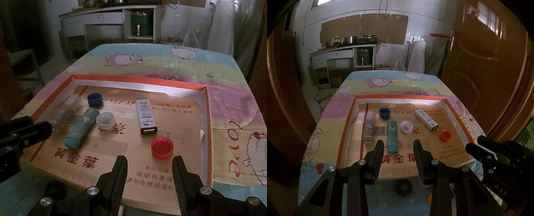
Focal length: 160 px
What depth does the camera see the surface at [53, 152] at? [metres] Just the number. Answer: 0.229
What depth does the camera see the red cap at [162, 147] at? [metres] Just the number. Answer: 0.210
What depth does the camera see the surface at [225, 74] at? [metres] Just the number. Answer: 0.386
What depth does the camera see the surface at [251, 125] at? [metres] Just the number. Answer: 0.236
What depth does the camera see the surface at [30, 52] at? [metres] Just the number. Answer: 1.290
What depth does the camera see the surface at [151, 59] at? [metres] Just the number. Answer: 0.462
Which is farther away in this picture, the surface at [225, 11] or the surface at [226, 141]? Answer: surface at [225, 11]
